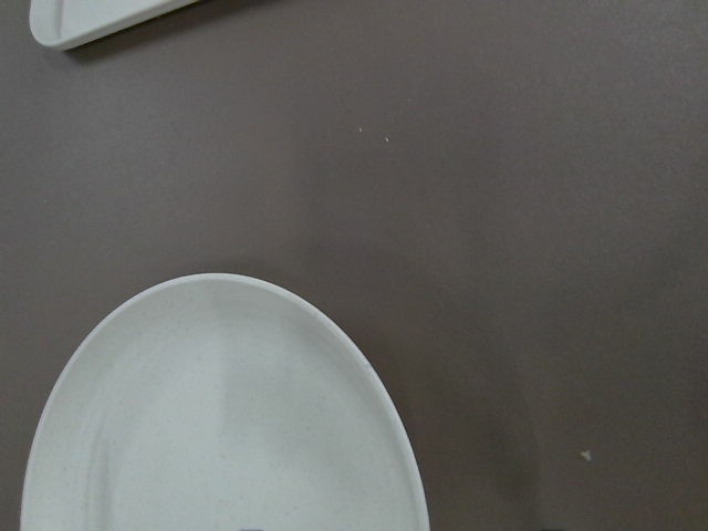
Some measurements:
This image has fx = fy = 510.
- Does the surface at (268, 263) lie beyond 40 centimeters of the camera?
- no
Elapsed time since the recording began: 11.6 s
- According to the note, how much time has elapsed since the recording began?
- 11.6 s
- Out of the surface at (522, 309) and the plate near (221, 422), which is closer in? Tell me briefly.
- Closer: the surface at (522, 309)
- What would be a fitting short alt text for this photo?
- Pale oval plate and tray corner on a brown surface
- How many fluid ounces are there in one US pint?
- There are 16 US fluid ounces in one US pint.
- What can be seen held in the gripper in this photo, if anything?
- Nothing visible
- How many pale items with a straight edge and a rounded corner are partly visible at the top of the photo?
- There is one.
